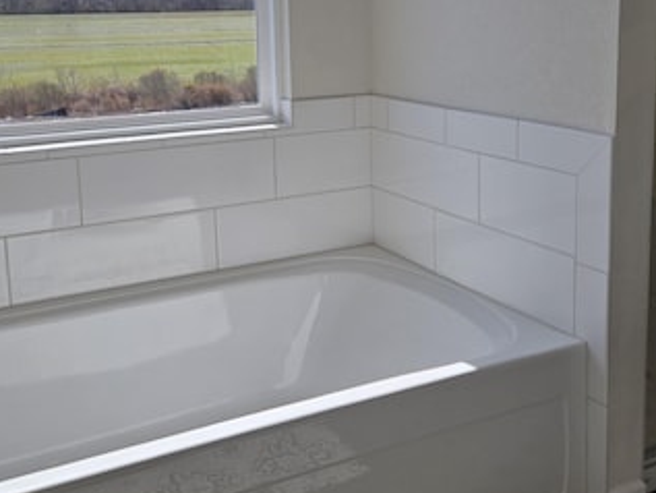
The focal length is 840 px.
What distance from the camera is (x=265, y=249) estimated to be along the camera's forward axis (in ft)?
9.18

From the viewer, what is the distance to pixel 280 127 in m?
2.73

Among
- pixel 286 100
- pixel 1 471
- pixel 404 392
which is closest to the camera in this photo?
pixel 404 392

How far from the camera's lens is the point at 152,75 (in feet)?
8.59

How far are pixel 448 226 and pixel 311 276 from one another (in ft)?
1.60

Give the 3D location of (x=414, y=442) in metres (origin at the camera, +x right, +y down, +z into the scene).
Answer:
(0.20, 0.43, 1.93)

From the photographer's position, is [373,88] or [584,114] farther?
[373,88]

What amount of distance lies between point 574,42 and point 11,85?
1.58 metres

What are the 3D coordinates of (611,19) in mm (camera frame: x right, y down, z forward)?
(635, -507, 1831)

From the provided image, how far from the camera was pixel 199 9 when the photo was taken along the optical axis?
2639 mm

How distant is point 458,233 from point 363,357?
1.63ft

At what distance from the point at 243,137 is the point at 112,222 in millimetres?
478

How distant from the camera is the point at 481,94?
231cm

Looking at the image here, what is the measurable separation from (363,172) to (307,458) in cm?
131

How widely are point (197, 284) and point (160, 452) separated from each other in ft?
3.28

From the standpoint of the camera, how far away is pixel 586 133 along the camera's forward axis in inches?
76.9

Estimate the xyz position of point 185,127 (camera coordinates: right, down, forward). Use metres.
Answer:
(-0.45, -0.38, 2.65)

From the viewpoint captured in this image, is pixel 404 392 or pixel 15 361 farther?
pixel 15 361

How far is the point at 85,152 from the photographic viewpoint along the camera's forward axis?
2.46 metres

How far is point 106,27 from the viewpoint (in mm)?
2525

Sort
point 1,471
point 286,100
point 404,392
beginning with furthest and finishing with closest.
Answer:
1. point 286,100
2. point 1,471
3. point 404,392

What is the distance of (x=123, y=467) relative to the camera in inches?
64.3
